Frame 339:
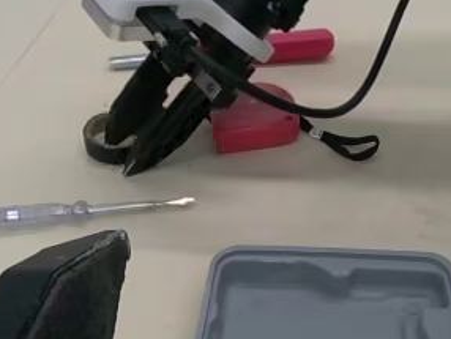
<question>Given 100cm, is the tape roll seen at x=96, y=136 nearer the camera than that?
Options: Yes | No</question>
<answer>Yes</answer>
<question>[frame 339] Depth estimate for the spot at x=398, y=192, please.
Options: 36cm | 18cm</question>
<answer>36cm</answer>
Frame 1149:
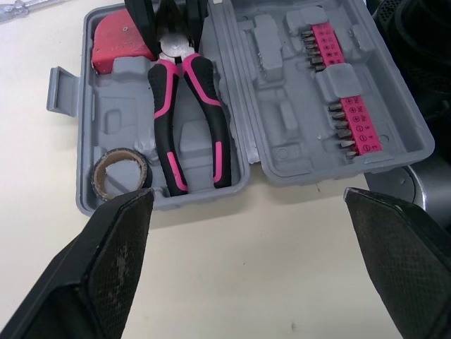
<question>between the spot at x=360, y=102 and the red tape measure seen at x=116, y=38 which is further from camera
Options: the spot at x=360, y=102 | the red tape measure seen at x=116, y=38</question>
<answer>the red tape measure seen at x=116, y=38</answer>
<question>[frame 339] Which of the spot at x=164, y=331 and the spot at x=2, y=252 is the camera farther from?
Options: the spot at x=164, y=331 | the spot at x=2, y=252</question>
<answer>the spot at x=2, y=252</answer>
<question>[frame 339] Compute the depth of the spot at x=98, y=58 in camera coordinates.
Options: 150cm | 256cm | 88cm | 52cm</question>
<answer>52cm</answer>
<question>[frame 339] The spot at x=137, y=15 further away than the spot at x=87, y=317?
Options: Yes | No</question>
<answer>Yes</answer>
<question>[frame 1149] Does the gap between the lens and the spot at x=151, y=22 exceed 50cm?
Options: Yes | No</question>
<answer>No</answer>
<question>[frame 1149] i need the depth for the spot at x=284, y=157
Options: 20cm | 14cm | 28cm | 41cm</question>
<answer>20cm</answer>
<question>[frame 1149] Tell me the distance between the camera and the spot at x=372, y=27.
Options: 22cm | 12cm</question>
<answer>22cm</answer>
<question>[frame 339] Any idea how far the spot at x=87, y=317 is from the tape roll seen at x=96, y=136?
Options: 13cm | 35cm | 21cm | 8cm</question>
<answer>35cm</answer>
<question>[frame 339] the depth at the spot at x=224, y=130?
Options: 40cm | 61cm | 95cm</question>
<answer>40cm</answer>
